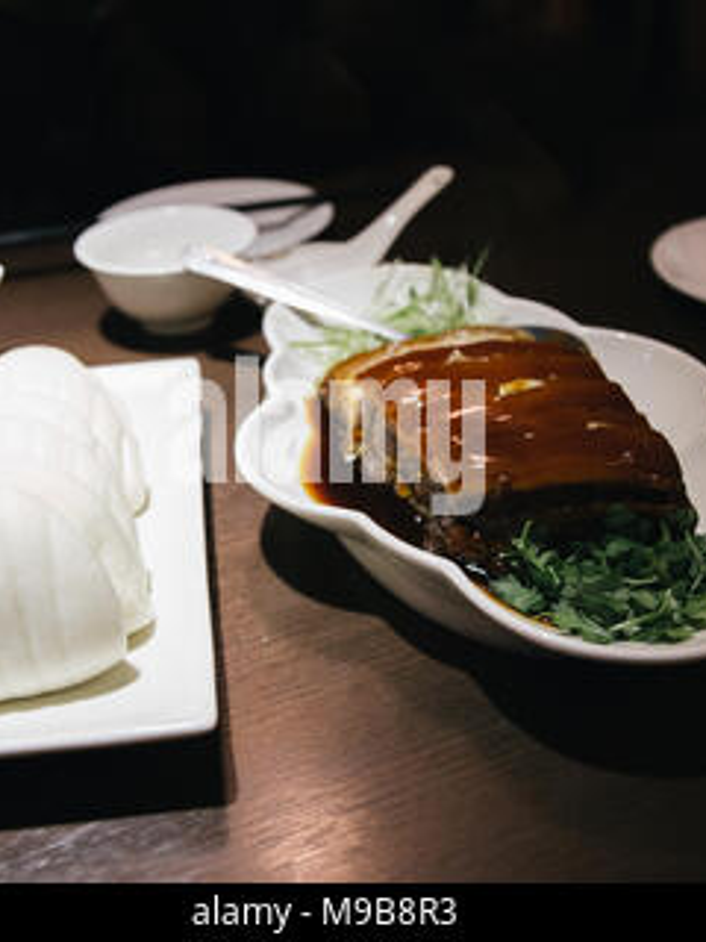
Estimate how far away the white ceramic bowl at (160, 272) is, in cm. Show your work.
Edge pixels: (74, 242), (255, 241)
Actual size ≈ 11.0 cm
Size in pixels = sqrt((255 - 74)^2 + (242 - 241)^2) = 181 px
Focal length ≈ 960 px
Distance from the camera = focal length * actual size / size in pixels = 960 * 11.0 / 181 = 58.3 cm
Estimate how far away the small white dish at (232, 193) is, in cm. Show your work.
Edge pixels: (99, 216), (335, 216)
Actual size ≈ 17.0 cm
Size in pixels = 335 - 99 = 236 px
Distance from the camera = focal length * actual size / size in pixels = 960 * 17.0 / 236 = 69.2 cm
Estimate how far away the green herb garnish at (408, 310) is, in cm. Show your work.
Edge pixels: (292, 343), (481, 291)
Actual size ≈ 10.9 cm
Size in pixels = sqrt((481 - 292)^2 + (343 - 291)^2) = 196 px
Distance from the camera = focal length * actual size / size in pixels = 960 * 10.9 / 196 = 53.4 cm
